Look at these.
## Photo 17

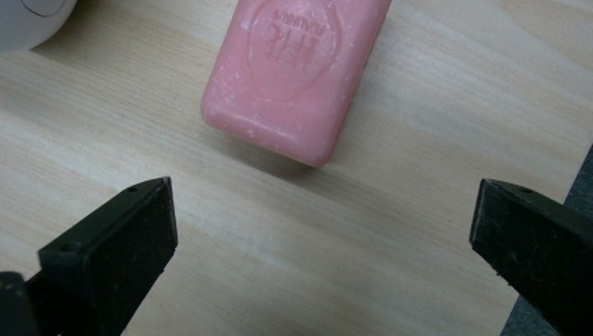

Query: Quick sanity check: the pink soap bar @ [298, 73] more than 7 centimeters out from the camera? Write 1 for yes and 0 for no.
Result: 1
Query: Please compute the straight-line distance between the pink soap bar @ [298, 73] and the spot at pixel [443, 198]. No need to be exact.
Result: Looks like 8 centimeters.
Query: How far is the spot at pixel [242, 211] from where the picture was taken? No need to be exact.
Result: It's about 14 centimeters away.
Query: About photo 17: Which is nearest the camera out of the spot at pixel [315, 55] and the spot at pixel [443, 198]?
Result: the spot at pixel [315, 55]
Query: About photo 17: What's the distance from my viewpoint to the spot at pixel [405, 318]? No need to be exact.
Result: About 14 centimeters from the camera.
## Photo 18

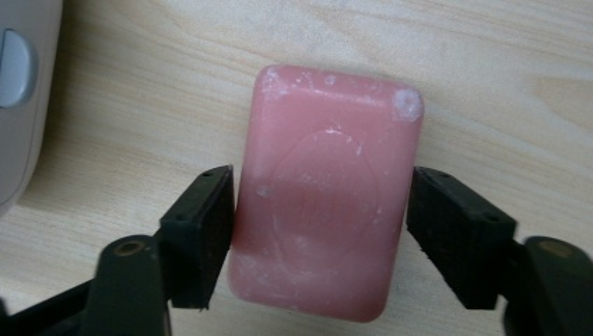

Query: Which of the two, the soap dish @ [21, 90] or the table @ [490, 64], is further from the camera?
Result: The table, I'd say.
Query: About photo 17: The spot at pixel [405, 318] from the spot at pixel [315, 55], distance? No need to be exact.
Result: My estimate is 12 centimeters.
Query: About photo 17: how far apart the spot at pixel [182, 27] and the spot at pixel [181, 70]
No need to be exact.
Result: My estimate is 2 centimeters.
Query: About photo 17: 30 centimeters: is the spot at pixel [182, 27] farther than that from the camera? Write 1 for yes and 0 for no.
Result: 0
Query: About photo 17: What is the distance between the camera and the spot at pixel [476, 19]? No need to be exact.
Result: Approximately 13 centimeters.
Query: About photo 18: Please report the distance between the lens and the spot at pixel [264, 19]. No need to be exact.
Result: Roughly 12 centimeters.
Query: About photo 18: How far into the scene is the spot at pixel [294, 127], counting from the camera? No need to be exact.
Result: 8 centimeters, roughly.
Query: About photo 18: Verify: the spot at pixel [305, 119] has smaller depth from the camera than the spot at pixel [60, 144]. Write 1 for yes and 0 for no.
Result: 1
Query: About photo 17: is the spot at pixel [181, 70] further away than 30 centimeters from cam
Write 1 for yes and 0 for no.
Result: 0
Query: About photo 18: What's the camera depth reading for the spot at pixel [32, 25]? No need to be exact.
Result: I'd estimate 10 centimeters.
